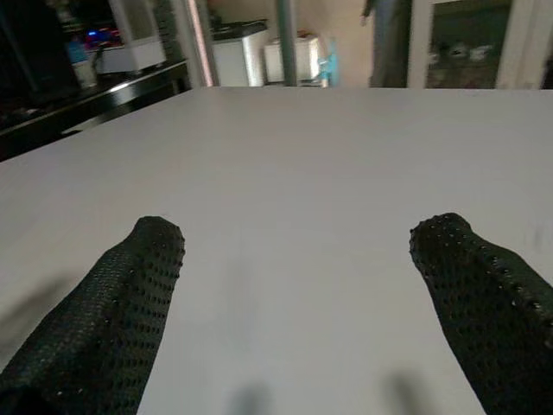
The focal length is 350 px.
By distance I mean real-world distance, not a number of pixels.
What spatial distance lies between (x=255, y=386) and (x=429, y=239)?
0.141 m

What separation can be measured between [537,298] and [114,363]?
0.076m

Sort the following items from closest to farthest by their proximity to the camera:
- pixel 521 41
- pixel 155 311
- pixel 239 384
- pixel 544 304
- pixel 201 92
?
pixel 544 304, pixel 155 311, pixel 239 384, pixel 201 92, pixel 521 41

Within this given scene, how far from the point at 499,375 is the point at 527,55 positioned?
54.50 inches

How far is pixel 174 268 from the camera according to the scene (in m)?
0.093

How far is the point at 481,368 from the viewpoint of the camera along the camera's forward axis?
7.4cm

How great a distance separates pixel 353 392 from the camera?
0.178m

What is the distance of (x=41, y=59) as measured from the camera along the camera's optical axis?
0.962 meters

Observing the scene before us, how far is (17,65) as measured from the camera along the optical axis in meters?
0.907

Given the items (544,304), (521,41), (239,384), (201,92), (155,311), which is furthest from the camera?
(521,41)

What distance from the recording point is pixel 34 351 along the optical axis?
0.054 meters

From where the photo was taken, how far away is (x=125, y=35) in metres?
1.259

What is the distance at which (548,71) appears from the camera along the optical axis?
1.144 metres

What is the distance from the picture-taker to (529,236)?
25.9 cm

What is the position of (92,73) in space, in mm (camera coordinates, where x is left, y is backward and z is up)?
(639, -1220, 454)

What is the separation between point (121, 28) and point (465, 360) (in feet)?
4.819

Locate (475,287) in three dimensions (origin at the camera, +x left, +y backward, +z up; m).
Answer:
(-0.043, -0.074, -0.018)

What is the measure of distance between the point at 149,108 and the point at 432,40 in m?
0.976

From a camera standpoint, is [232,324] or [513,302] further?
[232,324]

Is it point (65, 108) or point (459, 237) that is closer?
point (459, 237)

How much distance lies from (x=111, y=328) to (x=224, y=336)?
0.542 feet

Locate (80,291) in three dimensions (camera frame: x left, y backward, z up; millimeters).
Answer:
(36, -65, -16)

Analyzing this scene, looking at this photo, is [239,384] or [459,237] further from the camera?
[239,384]
